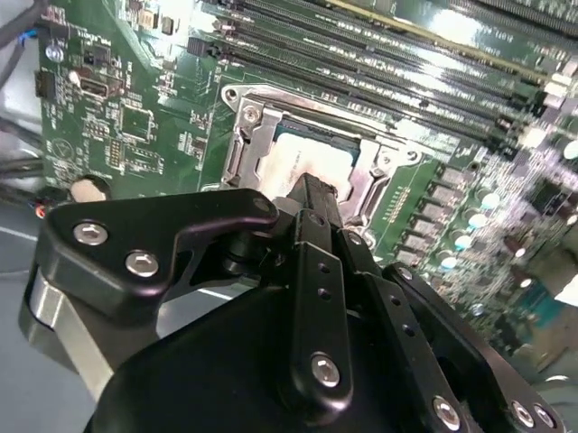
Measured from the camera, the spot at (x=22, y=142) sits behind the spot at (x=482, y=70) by 5.9 cm.
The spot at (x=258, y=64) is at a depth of 16.5 cm.
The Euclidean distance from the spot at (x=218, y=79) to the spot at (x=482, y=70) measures 12.1 cm.
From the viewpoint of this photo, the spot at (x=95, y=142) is 19.4 cm away.
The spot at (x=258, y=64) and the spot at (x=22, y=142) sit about 16.0 cm from each other.
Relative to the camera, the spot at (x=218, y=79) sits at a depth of 17.2 cm.
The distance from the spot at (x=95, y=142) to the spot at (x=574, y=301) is 26.4 cm.
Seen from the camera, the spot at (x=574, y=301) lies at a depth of 17.8 cm.
